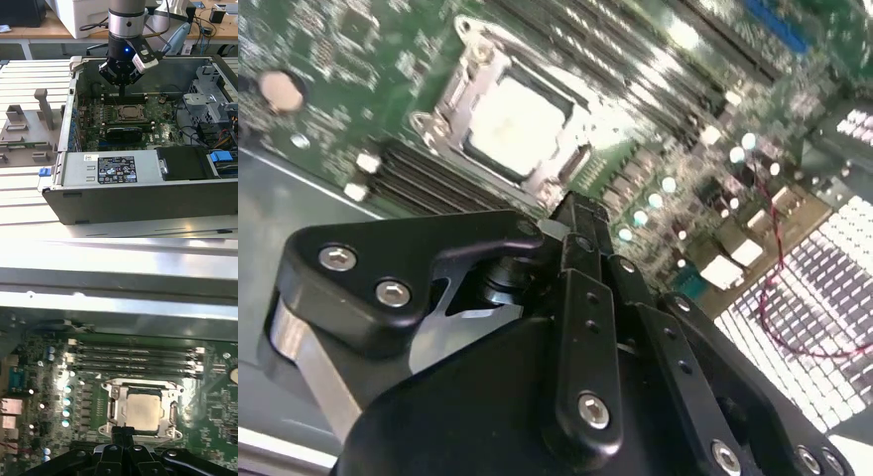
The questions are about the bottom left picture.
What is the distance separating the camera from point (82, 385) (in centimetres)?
23.7

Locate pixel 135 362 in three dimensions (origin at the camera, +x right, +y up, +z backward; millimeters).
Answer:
(20, -7, -245)

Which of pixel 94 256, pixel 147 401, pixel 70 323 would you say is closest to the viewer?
pixel 70 323

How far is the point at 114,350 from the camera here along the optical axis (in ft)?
0.803

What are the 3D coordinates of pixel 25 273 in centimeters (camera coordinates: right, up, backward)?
(-4.6, 4.1, -9.3)

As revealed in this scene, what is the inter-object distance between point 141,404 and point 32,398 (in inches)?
5.36

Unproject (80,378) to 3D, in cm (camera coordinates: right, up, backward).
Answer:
(-4.9, -2.7, -24.4)

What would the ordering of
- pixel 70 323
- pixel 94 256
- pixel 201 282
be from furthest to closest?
pixel 94 256 > pixel 70 323 > pixel 201 282

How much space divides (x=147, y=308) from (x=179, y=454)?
0.080 meters

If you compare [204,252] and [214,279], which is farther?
[204,252]

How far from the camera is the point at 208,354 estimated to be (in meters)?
0.249

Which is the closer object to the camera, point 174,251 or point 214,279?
point 214,279

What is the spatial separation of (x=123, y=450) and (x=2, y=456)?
0.186m

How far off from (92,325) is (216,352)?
0.157m

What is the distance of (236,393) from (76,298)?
0.786 feet

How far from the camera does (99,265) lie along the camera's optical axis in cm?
26.2

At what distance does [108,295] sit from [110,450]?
0.281 feet

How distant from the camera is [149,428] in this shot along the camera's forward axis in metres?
0.238

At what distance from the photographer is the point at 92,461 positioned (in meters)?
0.109

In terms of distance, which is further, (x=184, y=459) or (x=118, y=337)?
(x=118, y=337)

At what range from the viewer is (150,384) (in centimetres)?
24.4

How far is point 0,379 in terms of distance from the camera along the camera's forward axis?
8.39 inches

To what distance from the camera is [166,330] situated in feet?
0.662
